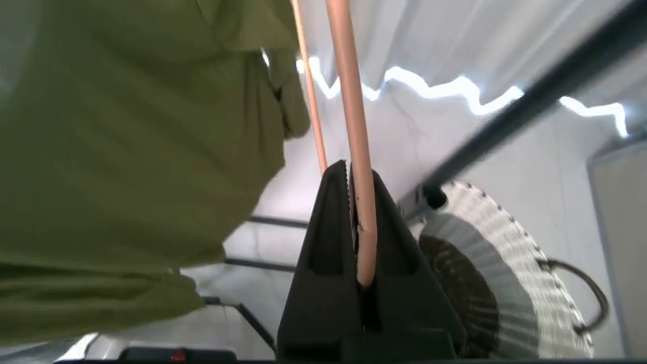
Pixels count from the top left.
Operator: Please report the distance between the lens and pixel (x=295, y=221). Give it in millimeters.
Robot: 1105mm
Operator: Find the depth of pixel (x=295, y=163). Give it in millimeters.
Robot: 1169mm
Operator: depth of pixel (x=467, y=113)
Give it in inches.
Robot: 49.9in
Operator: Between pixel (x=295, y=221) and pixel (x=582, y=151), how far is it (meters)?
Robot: 1.137m
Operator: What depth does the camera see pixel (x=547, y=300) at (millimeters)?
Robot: 696mm
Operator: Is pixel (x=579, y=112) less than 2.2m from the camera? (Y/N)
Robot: Y
